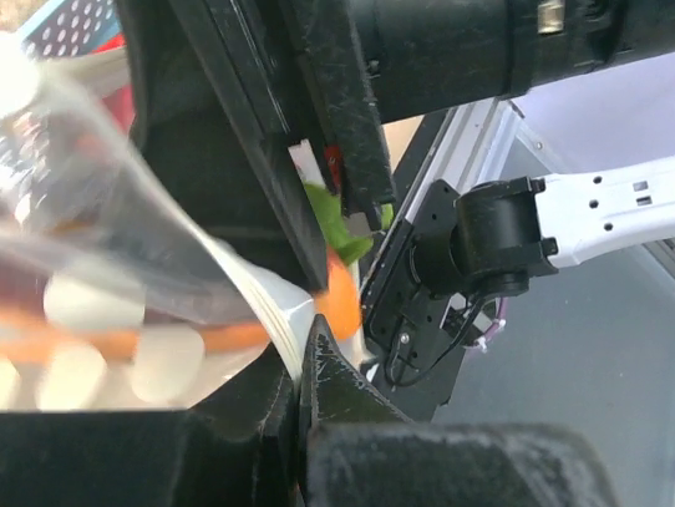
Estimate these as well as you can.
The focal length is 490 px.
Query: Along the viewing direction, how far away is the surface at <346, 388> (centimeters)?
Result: 8.9 centimeters from the camera.
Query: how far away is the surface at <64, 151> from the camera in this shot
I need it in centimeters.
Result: About 16.1 centimeters.
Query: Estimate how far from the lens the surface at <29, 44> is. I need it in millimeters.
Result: Around 270 millimeters.
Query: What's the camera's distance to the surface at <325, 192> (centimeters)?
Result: The camera is 13.9 centimeters from the surface at <325, 192>.
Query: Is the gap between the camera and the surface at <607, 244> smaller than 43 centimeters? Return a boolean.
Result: True
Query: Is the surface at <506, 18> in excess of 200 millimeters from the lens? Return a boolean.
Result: False
